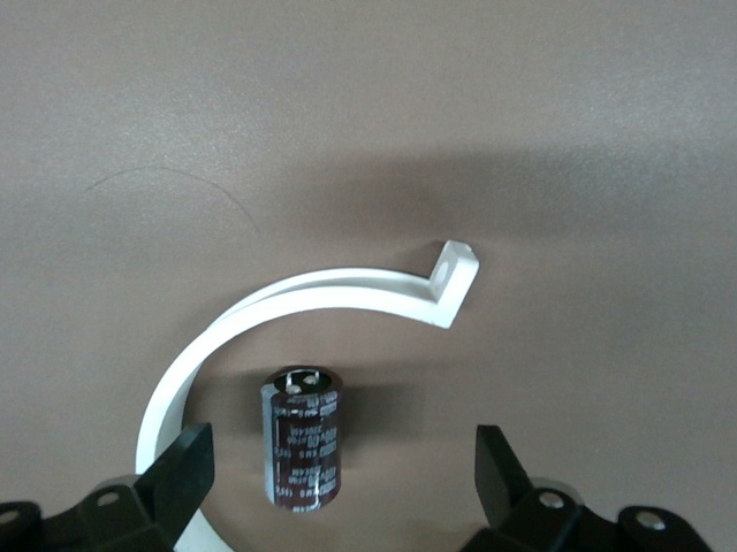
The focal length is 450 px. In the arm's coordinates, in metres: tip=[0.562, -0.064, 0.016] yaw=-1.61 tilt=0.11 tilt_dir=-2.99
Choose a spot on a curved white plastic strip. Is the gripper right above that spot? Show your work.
Curved white plastic strip: at (431, 299)
Going straight down, the gripper lands at: (344, 443)
Error right in the picture ≈ 0.032 m
Error up in the picture ≈ 0.056 m
Picture right, in the arm's axes = (cos(yaw), sin(yaw)) = (cos(-1.61), sin(-1.61)) = (-0.039, -0.999)
Picture up, in the arm's axes = (-sin(yaw), cos(yaw)) = (0.999, -0.039)
Move = error right * picture right + error up * picture up = 0.032 * (-0.039, -0.999) + 0.056 * (0.999, -0.039) = (0.055, -0.034) m
Goal = tip + move = (0.562, -0.064) + (0.055, -0.034) = (0.617, -0.098) m
Length of the move = sqrt(0.055^2 + (-0.034)^2) = 0.065 m
Lined up (within 0.02 m)? 0.065 >= 0.02, so no
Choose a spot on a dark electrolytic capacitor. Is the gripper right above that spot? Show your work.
Dark electrolytic capacitor: at (301, 397)
Going straight down, the gripper lands at: (344, 443)
Error right in the picture ≈ -0.014 m
Error up in the picture ≈ 0.022 m
Picture right, in the arm's axes = (cos(yaw), sin(yaw)) = (cos(-1.61), sin(-1.61)) = (-0.039, -0.999)
Picture up, in the arm's axes = (-sin(yaw), cos(yaw)) = (0.999, -0.039)
Move = error right * picture right + error up * picture up = -0.014 * (-0.039, -0.999) + 0.022 * (0.999, -0.039) = (0.023, 0.013) m
Goal = tip + move = (0.562, -0.064) + (0.023, 0.013) = (0.585, -0.051) m
Length of the move = sqrt(0.023^2 + 0.013^2) = 0.026 m
Lined up (within 0.02 m)? 0.026 >= 0.02, so no
